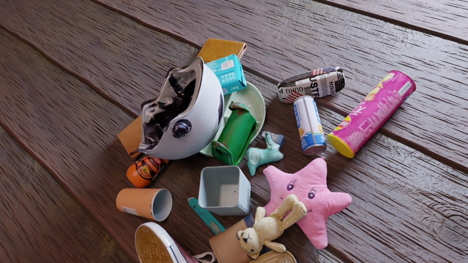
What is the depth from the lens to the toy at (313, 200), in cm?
71.0
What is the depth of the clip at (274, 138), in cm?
81.9
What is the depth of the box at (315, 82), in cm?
82.9
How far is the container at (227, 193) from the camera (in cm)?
74.4
